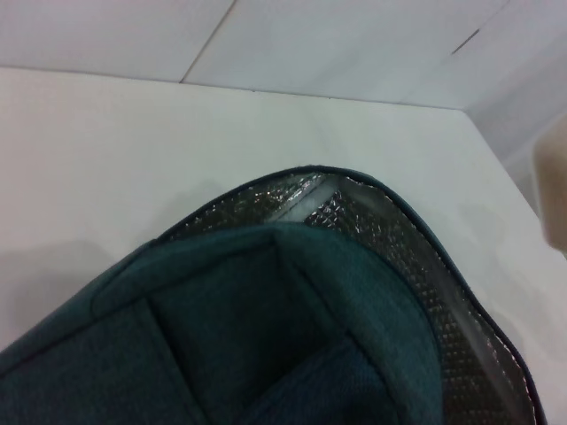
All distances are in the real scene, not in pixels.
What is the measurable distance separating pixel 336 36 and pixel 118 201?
0.971 ft

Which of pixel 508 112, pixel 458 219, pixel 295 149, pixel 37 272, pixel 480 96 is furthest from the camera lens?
pixel 508 112

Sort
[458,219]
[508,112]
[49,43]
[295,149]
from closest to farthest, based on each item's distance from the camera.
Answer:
1. [49,43]
2. [295,149]
3. [458,219]
4. [508,112]

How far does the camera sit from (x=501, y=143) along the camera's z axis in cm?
122.2

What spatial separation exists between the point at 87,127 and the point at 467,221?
0.518m

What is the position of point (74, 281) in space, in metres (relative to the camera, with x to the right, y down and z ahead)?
(-0.133, 0.043, 0.357)

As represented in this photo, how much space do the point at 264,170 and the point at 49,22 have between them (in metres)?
0.228

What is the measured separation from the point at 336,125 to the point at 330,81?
5.3 cm

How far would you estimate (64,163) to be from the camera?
1.316ft

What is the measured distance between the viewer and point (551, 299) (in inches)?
30.01

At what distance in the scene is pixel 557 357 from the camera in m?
0.686

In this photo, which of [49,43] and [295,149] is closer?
[49,43]

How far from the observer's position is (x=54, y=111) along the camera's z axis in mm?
422

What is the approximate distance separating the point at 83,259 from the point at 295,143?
0.291 meters

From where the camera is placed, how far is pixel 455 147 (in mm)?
845

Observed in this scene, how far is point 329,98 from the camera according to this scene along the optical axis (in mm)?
687

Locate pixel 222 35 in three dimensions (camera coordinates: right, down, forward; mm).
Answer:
(-50, -162, 491)

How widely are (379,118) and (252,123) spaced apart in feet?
0.813

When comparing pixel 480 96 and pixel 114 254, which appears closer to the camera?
pixel 114 254

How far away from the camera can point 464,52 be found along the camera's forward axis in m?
0.727

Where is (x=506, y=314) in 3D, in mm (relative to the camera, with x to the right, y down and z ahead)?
(280, 123, 669)

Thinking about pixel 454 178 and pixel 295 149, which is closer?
pixel 295 149

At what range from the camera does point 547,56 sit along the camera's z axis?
0.862 metres
